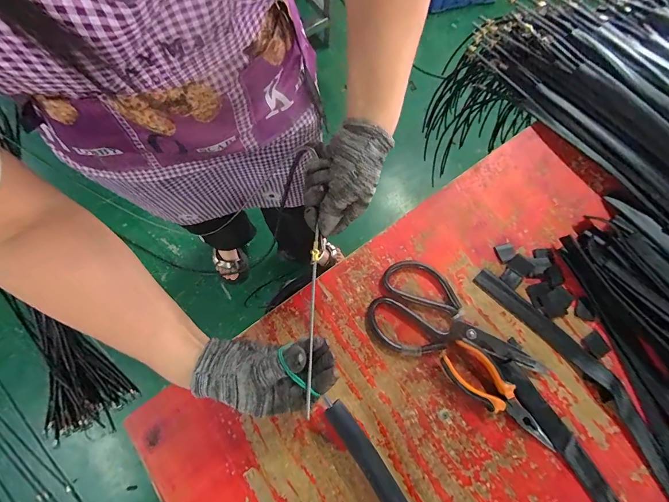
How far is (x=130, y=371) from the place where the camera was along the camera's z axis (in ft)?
3.577

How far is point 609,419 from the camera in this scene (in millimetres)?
399

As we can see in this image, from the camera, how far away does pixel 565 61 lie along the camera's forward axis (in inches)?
19.19

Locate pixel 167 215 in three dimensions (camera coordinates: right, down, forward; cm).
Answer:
(-34.0, -7.3, 66.7)

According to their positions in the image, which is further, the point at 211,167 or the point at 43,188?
the point at 211,167

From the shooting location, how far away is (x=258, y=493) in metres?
0.373

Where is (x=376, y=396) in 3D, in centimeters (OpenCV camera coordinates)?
(5.2, 17.9, 40.1)

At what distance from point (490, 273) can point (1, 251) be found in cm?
51.0

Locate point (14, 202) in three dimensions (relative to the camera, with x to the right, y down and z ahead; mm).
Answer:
(-255, -39, 261)

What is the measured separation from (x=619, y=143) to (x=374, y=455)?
1.763 feet

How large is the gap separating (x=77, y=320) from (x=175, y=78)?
0.774ft

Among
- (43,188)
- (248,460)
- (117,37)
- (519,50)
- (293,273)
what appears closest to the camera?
(117,37)

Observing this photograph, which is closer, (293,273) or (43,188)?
(43,188)

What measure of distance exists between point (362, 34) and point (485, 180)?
28.9 cm

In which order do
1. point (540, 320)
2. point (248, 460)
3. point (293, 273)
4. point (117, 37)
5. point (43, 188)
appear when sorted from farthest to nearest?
point (293, 273), point (540, 320), point (248, 460), point (43, 188), point (117, 37)

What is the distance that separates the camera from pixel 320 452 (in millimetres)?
384

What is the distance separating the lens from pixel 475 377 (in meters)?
0.408

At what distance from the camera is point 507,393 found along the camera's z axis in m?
0.389

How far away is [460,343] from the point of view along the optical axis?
403 mm

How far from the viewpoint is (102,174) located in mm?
501

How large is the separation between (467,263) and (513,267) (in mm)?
63

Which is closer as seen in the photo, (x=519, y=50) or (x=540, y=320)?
(x=540, y=320)

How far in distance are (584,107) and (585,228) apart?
182mm
